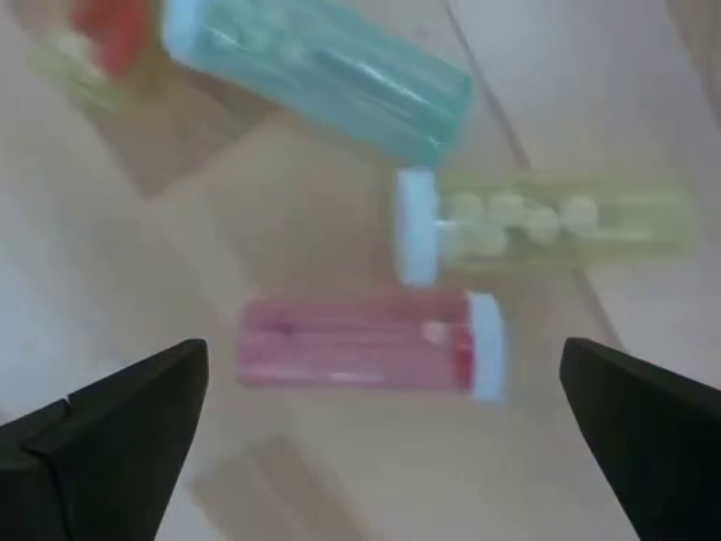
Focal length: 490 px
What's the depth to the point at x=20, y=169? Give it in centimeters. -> 12.3
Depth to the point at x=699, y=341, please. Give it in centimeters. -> 13.8
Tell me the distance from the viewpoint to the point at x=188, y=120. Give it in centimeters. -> 12.1
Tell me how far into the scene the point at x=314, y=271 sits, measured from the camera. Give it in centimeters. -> 13.1
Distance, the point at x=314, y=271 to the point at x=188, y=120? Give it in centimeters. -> 5.0
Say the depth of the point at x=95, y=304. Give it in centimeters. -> 13.3
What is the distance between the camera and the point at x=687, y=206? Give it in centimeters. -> 12.8
